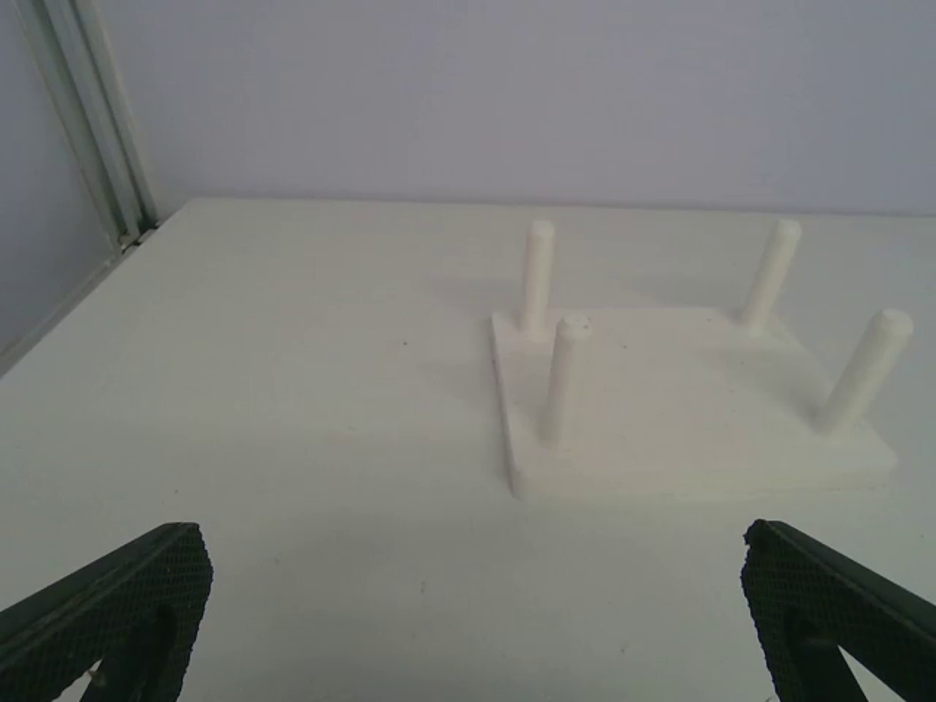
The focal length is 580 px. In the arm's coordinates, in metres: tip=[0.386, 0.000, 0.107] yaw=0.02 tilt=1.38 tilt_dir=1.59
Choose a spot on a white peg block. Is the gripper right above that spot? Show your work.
White peg block: at (888, 332)
Going straight down, the gripper lands: below the image
Gap right in the image ≈ 0.155 m
Gap up in the image ≈ 0.116 m
Image right, in the arm's axes = (cos(yaw), sin(yaw)) = (cos(0.02), sin(0.02)) = (1.000, 0.020)
Image up, in the arm's axes = (-sin(yaw), cos(yaw)) = (-0.020, 1.000)
Move = gap right × image right + gap up × image up = 0.155 × (1.000, 0.020) + 0.116 × (-0.020, 1.000) = (0.153, 0.119) m
Target = tip + move = (0.386, 0.000) + (0.153, 0.119) = (0.539, 0.119) m
Length of the move = √(0.153² + 0.119²) = 0.194 m
Lined up (within 0.02 m)? 0.194 ≥ 0.02, so no
